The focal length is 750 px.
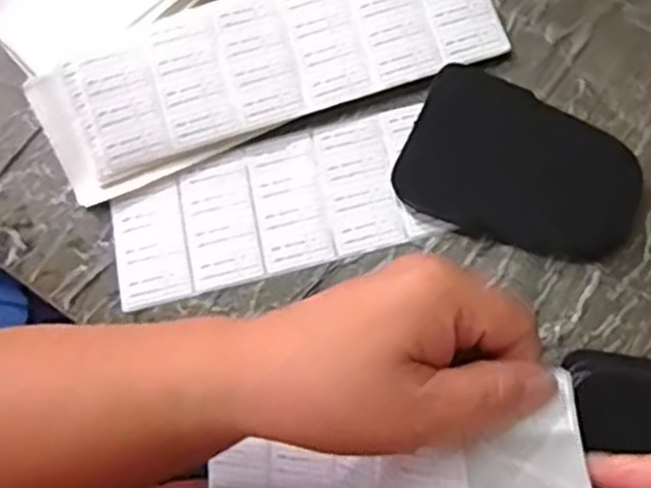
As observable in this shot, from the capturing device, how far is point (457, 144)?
436 millimetres

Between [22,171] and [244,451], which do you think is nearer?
[244,451]

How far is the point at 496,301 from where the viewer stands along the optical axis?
0.887 ft

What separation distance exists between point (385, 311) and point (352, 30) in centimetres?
25.4

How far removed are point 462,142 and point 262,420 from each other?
229 millimetres

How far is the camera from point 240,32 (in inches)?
18.50

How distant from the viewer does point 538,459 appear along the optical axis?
27.3cm

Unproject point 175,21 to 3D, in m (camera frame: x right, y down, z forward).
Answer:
(-0.092, -0.140, 0.480)

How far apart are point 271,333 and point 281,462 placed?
0.526 feet

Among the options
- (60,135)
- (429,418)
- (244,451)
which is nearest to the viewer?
(429,418)

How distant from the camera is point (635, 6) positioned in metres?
0.446

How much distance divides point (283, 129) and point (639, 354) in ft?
0.812

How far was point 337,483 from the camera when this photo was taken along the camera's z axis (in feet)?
1.259

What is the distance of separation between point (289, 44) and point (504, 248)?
18.3 centimetres

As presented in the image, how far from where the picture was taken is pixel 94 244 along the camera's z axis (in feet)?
1.563

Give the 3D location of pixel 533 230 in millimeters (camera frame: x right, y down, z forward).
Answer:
(123, -8, 430)

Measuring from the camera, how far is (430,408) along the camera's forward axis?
0.847 feet

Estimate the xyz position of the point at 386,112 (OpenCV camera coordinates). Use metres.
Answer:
(0.039, -0.082, 0.461)

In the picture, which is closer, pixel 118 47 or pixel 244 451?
pixel 244 451

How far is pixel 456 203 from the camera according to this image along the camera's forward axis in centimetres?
43.4

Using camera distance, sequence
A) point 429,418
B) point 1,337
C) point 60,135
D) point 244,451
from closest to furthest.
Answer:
point 429,418 < point 1,337 < point 244,451 < point 60,135

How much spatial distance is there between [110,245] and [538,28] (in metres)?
0.295
